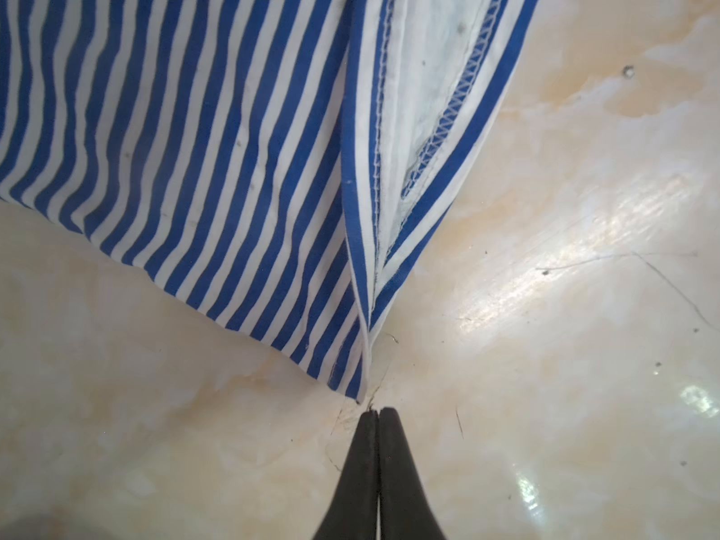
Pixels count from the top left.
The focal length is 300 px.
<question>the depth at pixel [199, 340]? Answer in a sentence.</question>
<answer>The range from the camera to pixel [199, 340] is 13.3 cm.</answer>
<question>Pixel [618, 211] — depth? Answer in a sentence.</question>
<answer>Pixel [618, 211] sits 10.2 cm from the camera.</answer>
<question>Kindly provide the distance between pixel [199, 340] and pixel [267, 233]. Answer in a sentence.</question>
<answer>Measured point to point, pixel [199, 340] and pixel [267, 233] are 5.5 cm apart.</answer>
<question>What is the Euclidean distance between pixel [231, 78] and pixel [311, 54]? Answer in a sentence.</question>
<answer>Pixel [231, 78] and pixel [311, 54] sit about 2.9 cm from each other.</answer>
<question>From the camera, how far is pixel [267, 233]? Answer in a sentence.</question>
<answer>In camera coordinates, pixel [267, 233] has a depth of 11.8 cm.</answer>
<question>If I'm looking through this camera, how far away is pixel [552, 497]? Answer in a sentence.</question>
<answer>Pixel [552, 497] has a depth from the camera of 13.5 cm.</answer>
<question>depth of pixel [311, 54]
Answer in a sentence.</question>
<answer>From the lens, pixel [311, 54] is about 10.0 cm away.</answer>
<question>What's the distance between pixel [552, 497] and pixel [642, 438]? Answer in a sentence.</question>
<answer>Measured in 3D, the distance from pixel [552, 497] to pixel [642, 438] is 4.5 cm.</answer>
